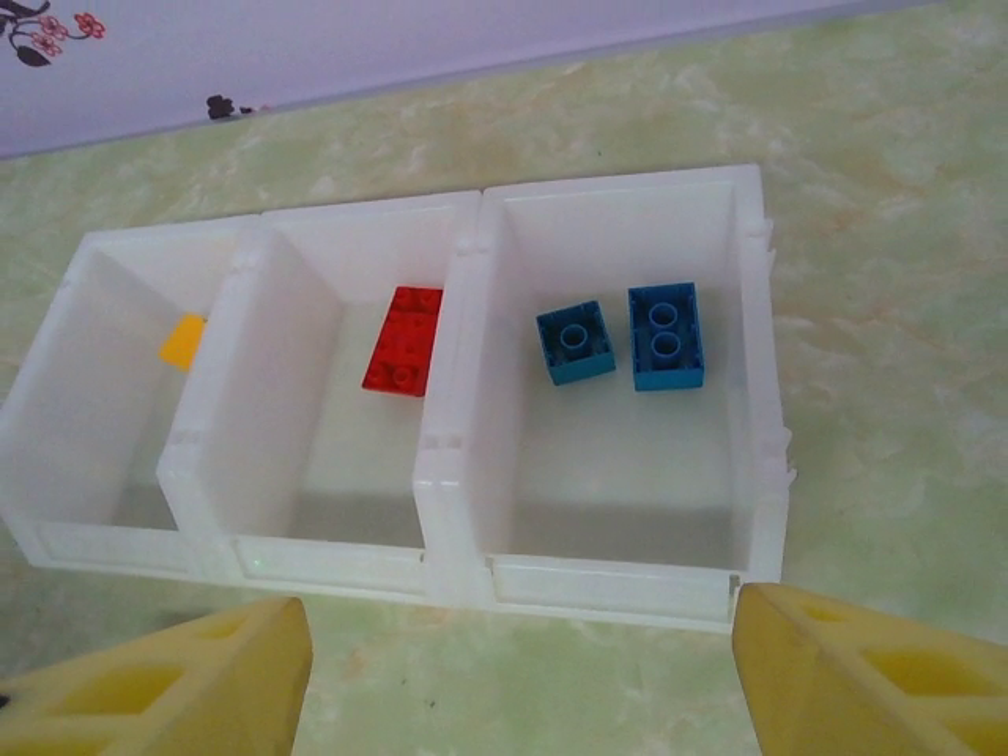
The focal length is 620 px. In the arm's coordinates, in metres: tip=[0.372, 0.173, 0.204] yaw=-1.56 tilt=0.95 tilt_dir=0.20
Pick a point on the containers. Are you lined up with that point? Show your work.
Containers: at (466, 300)
Spot straight below the gripper: (638, 674)
Gap right in the image ≈ -0.047 m
Gap up in the image ≈ 0.143 m
Image right, in the arm's axes = (cos(yaw), sin(yaw)) = (cos(-1.56), sin(-1.56)) = (0.011, -1.000)
Image up, in the arm's axes = (-sin(yaw), cos(yaw)) = (1.000, 0.011)
Move = gap right × image right + gap up × image up = -0.047 × (0.011, -1.000) + 0.143 × (1.000, 0.011) = (0.142, 0.049) m
New position = tip + move = (0.372, 0.173) + (0.142, 0.049) = (0.514, 0.222) m
Length of the move = √(0.142² + 0.049²) = 0.150 m
Lined up (within 0.02 m)? 0.150 ≥ 0.02, so no
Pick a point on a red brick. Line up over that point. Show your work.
Red brick: at (405, 339)
Spot straight below the gripper: (638, 674)
Gap right in the image ≈ -0.101 m
Gap up in the image ≈ 0.165 m
Image right, in the arm's axes = (cos(yaw), sin(yaw)) = (cos(-1.56), sin(-1.56)) = (0.011, -1.000)
Image up, in the arm's axes = (-sin(yaw), cos(yaw)) = (1.000, 0.011)
Move = gap right × image right + gap up × image up = -0.101 × (0.011, -1.000) + 0.165 × (1.000, 0.011) = (0.164, 0.103) m
New position = tip + move = (0.372, 0.173) + (0.164, 0.103) = (0.536, 0.276) m
Length of the move = √(0.164² + 0.103²) = 0.194 m
Already lined up (within 0.02 m)? 0.194 ≥ 0.02, so no
